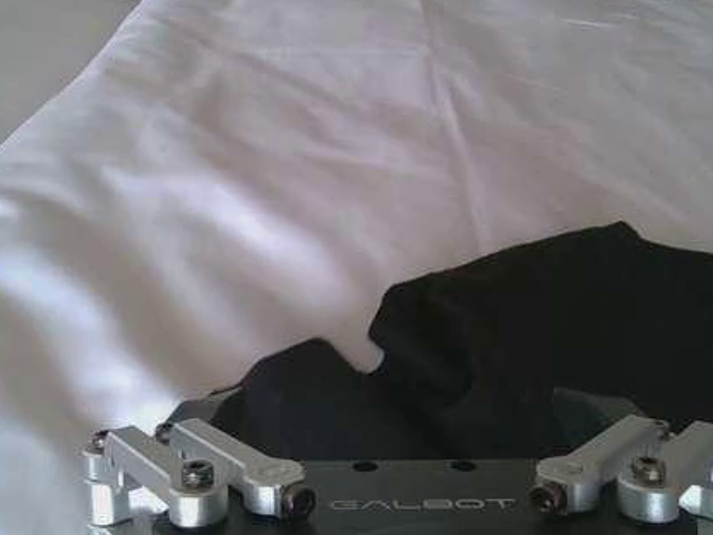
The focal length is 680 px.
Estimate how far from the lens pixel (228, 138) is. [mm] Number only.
441
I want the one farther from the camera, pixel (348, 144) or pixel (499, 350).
pixel (348, 144)
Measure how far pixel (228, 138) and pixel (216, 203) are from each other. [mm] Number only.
83
